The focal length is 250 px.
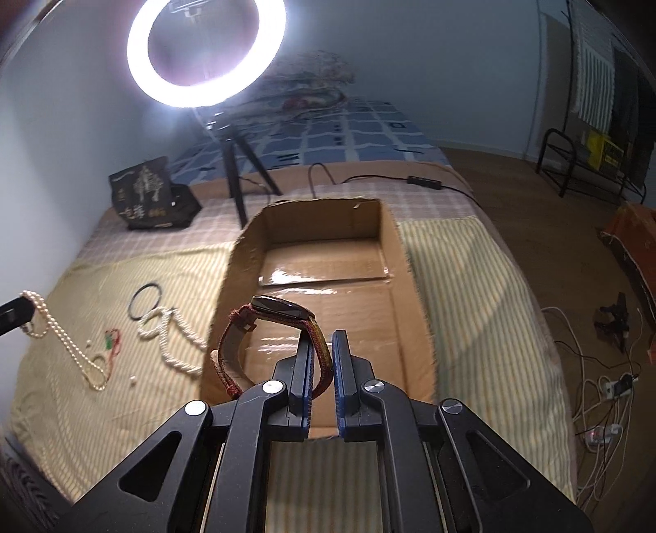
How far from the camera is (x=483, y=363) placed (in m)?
0.205

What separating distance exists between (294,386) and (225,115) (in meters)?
0.415

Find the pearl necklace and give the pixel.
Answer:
[61,336]

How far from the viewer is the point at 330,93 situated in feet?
2.896

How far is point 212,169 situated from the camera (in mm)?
664

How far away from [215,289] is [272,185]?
0.801ft

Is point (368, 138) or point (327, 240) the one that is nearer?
point (327, 240)

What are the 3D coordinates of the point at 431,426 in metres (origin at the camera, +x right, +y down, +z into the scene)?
(0.034, 0.048, 0.062)

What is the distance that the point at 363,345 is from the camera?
9.35 inches

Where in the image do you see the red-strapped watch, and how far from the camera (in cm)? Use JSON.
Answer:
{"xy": [262, 328], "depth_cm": 26.4}

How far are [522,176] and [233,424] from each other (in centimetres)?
182.6

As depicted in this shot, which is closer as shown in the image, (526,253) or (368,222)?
(368,222)

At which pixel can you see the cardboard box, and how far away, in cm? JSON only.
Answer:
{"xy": [393, 254], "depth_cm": 26.9}

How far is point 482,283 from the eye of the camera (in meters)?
0.267

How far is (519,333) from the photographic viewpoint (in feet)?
0.709

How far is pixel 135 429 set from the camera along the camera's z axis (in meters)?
0.185

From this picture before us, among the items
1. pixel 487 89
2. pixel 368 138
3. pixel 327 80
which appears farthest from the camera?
pixel 487 89

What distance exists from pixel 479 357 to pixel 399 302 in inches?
4.15

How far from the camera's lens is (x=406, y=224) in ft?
1.179

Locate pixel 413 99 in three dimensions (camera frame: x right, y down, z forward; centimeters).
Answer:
(57.5, -109.2, 124.9)
